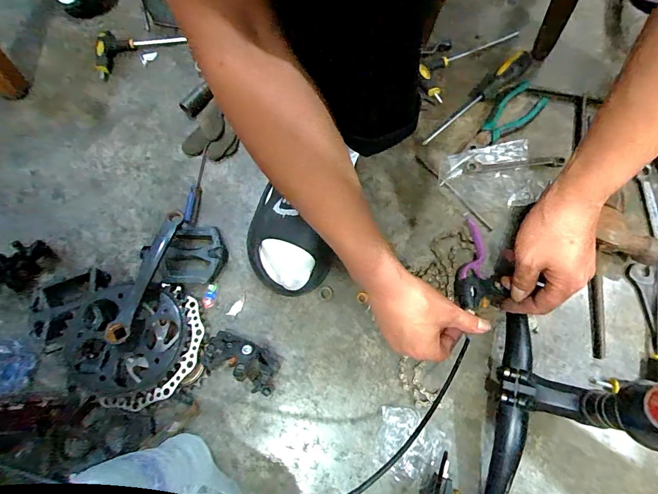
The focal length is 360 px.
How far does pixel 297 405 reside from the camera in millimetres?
435

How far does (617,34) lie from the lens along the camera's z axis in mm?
589

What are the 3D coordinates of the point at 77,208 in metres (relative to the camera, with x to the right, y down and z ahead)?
(-0.345, -0.052, 0.502)

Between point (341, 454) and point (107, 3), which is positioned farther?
point (107, 3)

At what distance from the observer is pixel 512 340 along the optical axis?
40.4 centimetres

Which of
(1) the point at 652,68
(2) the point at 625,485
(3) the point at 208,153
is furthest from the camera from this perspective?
(3) the point at 208,153

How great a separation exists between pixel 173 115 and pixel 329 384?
467mm

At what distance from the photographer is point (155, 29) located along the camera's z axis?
0.616m

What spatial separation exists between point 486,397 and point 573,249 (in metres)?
0.211

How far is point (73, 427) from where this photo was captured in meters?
0.411

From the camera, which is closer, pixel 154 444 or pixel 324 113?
pixel 324 113

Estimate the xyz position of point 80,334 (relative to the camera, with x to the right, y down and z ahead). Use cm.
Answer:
(-29.5, 10.4, 43.6)

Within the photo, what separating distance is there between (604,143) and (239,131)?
29.2 centimetres

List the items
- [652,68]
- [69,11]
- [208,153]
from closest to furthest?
[652,68] → [208,153] → [69,11]

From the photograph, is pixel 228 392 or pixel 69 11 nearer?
pixel 228 392

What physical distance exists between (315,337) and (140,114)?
17.47 inches

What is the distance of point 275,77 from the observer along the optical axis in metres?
0.263

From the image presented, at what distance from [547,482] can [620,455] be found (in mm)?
90

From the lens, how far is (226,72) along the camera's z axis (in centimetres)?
24.7

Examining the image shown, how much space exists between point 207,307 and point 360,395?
226mm

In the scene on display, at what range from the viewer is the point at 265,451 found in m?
0.423

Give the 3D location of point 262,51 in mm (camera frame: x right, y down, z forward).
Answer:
(-48, -141, 259)

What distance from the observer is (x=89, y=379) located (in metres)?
0.423
